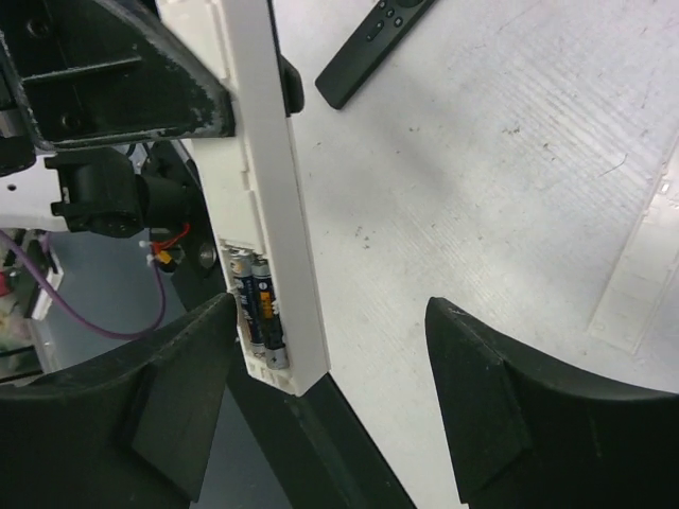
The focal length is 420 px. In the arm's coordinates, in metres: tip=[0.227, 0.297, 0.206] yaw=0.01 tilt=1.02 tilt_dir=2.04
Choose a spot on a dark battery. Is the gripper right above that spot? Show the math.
Dark battery: at (241, 259)
Going straight down, the gripper lands at: (489, 278)
Offset right in the image ~ -0.022 m
Offset up in the image ~ 0.016 m
Image right, in the arm's axes = (cos(yaw), sin(yaw)) = (cos(0.01), sin(0.01)) = (1.000, 0.010)
Image up, in the arm's axes = (-sin(yaw), cos(yaw)) = (-0.010, 1.000)
Move = offset right * image right + offset up * image up = -0.022 * (1.000, 0.010) + 0.016 * (-0.010, 1.000) = (-0.022, 0.016) m
Target = tip + move = (0.227, 0.297) + (-0.022, 0.016) = (0.205, 0.313) m
Distance to move = sqrt((-0.022)**2 + 0.016**2) = 0.027 m
Lined up (within 0.02 m)? 0.027 >= 0.02, so no
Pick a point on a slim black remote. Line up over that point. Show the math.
Slim black remote: at (393, 18)
Going straight down, the gripper lands at: (489, 278)
Offset right in the image ~ -0.074 m
Offset up in the image ~ 0.216 m
Image right, in the arm's axes = (cos(yaw), sin(yaw)) = (cos(0.01), sin(0.01)) = (1.000, 0.010)
Image up, in the arm's axes = (-sin(yaw), cos(yaw)) = (-0.010, 1.000)
Move = offset right * image right + offset up * image up = -0.074 * (1.000, 0.010) + 0.216 * (-0.010, 1.000) = (-0.076, 0.215) m
Target = tip + move = (0.227, 0.297) + (-0.076, 0.215) = (0.151, 0.512) m
Distance to move = sqrt((-0.076)**2 + 0.215**2) = 0.228 m
Already lined up (within 0.02 m)? 0.228 >= 0.02, so no
